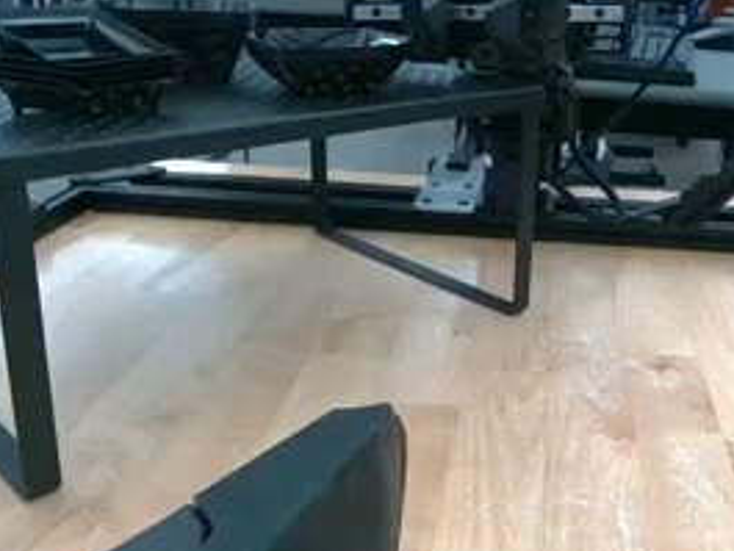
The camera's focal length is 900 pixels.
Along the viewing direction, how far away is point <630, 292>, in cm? approx. 64.3 cm
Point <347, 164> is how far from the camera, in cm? approx. 87.1 cm
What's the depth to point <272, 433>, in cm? approx. 47.5 cm
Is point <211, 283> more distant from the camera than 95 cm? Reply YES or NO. NO
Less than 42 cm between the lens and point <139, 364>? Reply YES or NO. NO
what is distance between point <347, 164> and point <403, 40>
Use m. approx. 0.362 m
